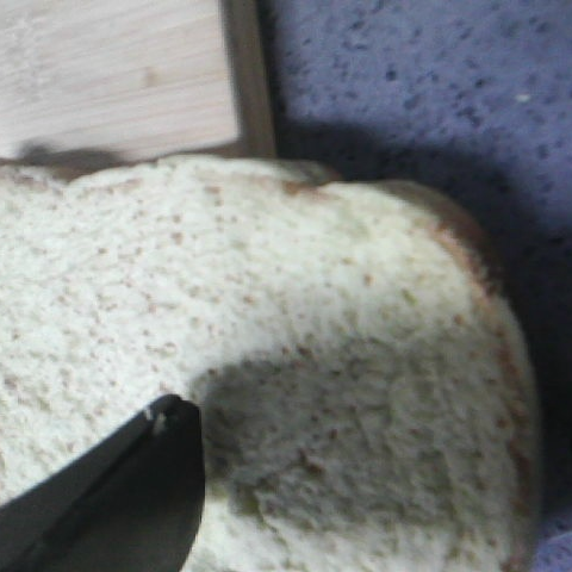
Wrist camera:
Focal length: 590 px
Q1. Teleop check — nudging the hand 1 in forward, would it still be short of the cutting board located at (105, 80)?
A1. Yes

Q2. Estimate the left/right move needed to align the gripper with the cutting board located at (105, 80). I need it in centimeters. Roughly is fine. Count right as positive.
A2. -7

